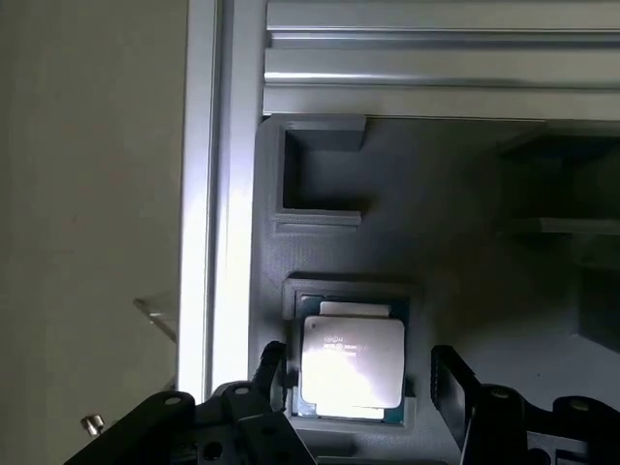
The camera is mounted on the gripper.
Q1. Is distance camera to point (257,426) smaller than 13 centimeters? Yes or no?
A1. yes

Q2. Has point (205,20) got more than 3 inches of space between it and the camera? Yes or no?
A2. yes

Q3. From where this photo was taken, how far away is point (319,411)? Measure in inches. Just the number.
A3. 6.2

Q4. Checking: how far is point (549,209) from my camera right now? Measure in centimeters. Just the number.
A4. 16.0

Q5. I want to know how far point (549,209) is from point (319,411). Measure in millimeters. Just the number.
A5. 129

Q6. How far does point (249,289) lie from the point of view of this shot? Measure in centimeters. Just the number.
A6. 17.2

